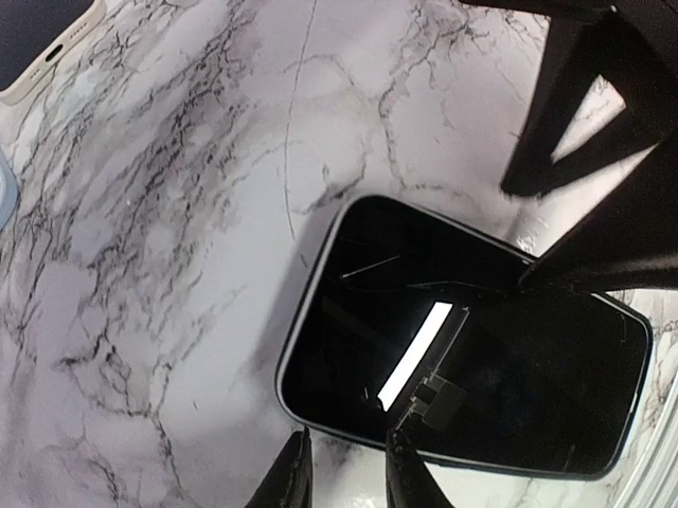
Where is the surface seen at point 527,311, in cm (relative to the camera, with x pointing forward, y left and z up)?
(10.8, -6.1, -1.7)

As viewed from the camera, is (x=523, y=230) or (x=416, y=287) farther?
(x=523, y=230)

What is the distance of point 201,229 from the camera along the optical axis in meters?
0.117

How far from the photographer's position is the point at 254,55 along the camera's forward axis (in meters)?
0.128

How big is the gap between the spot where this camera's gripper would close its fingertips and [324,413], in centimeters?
1.2

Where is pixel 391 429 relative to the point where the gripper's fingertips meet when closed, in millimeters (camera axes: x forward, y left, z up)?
(4, -13, 4)

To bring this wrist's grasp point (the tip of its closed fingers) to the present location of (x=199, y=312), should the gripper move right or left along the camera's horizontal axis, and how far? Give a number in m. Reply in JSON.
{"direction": "left", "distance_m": 0.050}

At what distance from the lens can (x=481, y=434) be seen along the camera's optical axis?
0.102m

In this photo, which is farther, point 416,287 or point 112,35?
point 112,35

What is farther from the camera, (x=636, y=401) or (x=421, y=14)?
(x=421, y=14)

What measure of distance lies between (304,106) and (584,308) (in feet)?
0.426

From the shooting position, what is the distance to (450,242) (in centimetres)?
10.6

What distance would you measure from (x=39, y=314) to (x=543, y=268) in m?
0.181

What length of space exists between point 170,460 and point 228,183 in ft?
0.337

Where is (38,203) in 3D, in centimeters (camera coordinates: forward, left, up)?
(11.1, 13.0, 2.4)

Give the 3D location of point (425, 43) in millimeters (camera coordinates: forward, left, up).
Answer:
(136, -35, 96)

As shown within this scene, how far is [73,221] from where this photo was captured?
4.42 inches

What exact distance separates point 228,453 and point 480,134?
0.153 metres

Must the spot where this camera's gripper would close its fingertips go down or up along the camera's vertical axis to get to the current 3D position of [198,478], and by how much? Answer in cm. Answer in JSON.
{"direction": "down", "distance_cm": 2.5}

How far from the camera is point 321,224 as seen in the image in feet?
0.396

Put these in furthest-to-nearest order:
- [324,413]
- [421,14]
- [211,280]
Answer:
[421,14]
[211,280]
[324,413]

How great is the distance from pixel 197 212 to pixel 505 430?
130 mm

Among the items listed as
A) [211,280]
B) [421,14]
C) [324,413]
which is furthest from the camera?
[421,14]

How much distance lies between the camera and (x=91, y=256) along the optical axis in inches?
4.38

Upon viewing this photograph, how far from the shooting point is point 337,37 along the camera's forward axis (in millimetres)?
133

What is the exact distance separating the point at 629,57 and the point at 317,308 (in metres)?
0.116

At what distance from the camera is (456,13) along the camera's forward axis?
0.141 metres
